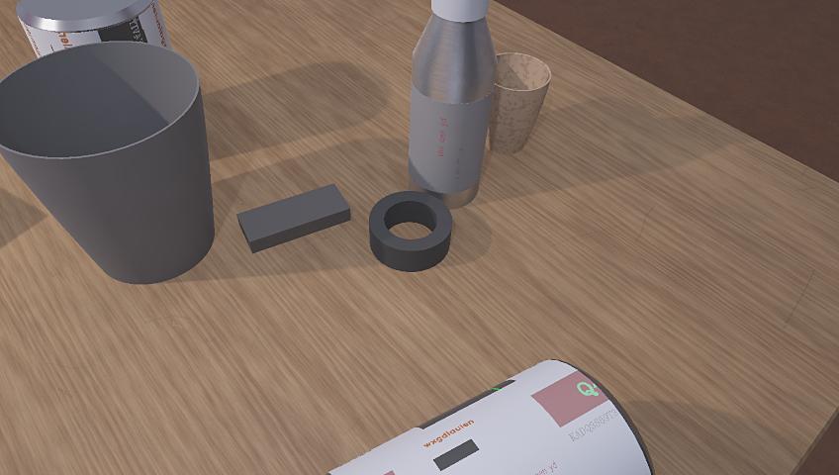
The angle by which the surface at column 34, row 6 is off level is 0 degrees.
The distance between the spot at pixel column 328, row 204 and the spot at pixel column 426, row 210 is 6.2cm.
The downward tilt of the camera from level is 48 degrees.
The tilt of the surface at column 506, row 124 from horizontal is 82 degrees.
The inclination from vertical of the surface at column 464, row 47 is 22 degrees.
